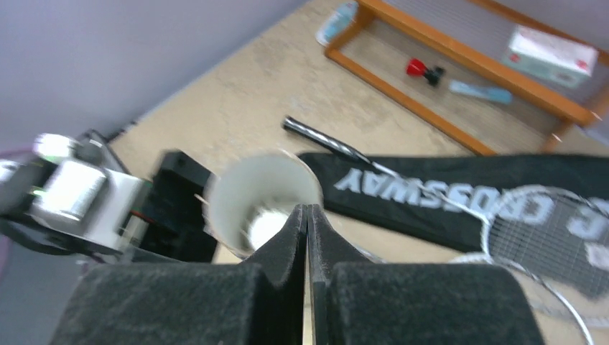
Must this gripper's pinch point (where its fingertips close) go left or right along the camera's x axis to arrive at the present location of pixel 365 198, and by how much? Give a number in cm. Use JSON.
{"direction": "right", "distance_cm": 10.3}

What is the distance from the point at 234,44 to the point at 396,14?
422 mm

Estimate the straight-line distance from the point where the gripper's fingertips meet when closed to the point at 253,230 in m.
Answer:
0.072

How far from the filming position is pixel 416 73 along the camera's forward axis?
65.0 centimetres

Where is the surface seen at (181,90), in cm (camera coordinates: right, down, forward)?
(-30.4, -20.5, 73.1)

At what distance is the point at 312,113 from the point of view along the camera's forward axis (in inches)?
26.40

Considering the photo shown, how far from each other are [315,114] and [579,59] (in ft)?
1.450

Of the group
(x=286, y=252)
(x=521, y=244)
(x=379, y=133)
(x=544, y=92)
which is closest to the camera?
(x=286, y=252)

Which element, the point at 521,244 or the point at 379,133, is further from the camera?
the point at 379,133

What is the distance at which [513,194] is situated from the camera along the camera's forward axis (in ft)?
1.773

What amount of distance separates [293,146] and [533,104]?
1.624ft

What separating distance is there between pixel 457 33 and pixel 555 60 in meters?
0.225

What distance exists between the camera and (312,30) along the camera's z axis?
771mm

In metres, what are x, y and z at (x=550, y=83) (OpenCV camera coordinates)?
(0.372, -0.145, 0.478)

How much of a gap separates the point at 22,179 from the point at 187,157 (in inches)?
4.69

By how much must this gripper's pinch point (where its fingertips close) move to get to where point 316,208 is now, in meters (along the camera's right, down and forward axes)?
(0.004, -0.002, -0.016)

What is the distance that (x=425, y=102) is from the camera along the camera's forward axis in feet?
2.158

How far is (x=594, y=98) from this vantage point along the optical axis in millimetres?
465

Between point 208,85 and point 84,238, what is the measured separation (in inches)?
22.49

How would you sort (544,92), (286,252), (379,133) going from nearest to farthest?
(286,252)
(544,92)
(379,133)

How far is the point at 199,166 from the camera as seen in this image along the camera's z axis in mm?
277

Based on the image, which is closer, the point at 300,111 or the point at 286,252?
the point at 286,252

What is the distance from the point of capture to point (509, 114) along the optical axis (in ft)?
2.066

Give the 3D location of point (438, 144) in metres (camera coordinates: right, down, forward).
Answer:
(0.255, -0.065, 0.619)

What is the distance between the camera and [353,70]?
2.278 ft

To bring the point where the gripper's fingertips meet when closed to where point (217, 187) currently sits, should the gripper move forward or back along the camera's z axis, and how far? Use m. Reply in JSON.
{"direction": "forward", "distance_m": 0.049}
